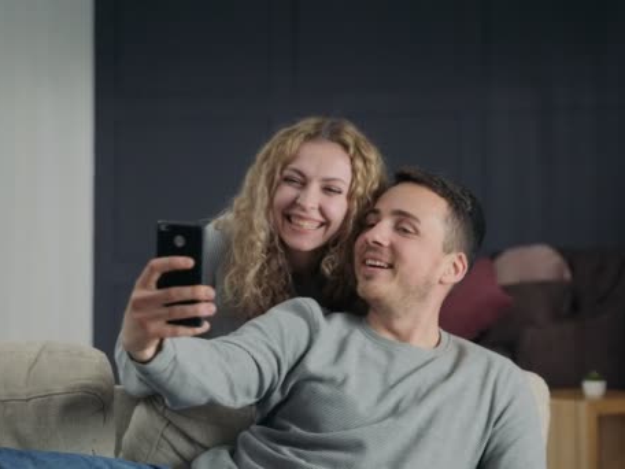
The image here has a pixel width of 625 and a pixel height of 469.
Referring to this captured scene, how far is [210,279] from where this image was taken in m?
2.42

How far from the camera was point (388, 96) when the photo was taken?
6.14 m

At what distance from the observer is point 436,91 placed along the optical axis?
240 inches

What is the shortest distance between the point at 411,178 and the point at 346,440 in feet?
1.71

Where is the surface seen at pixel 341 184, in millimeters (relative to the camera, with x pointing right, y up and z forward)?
(61, 103, 2366)

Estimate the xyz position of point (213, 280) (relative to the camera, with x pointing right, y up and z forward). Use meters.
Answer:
(-0.21, -0.10, 2.42)

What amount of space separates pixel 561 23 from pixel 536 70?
0.88 feet

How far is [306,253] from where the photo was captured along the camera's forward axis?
2.42m

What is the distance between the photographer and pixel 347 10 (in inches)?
244

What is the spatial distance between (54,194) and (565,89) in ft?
8.63

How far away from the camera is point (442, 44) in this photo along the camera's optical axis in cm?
610

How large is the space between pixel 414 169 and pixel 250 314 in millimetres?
434

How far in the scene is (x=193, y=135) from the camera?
6.38m

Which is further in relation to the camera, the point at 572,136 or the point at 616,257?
the point at 572,136

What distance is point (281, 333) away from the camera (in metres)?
1.93

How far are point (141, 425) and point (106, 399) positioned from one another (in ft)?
0.27

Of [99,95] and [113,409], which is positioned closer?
[113,409]

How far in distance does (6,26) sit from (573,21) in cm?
285

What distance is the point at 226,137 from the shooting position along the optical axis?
633cm

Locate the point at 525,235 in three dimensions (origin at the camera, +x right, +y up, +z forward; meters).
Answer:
(1.10, 0.00, 5.95)

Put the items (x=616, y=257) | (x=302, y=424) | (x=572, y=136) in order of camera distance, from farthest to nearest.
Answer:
(x=572, y=136)
(x=616, y=257)
(x=302, y=424)

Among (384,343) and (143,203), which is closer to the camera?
(384,343)

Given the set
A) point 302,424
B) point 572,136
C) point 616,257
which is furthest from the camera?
point 572,136
